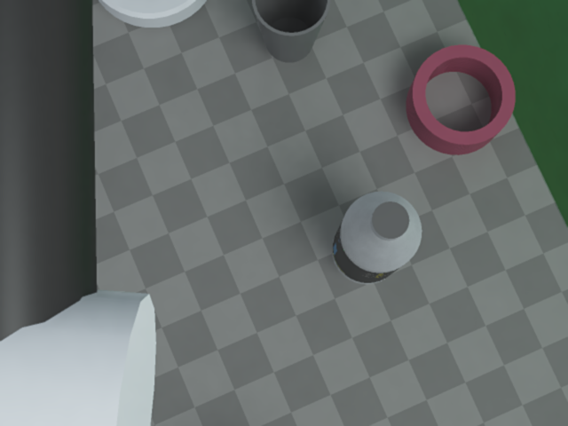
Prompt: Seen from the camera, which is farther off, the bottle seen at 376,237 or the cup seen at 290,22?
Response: cup

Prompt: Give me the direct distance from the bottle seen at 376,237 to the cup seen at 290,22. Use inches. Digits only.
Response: 12.4

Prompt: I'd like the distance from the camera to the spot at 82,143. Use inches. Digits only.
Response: 15.3

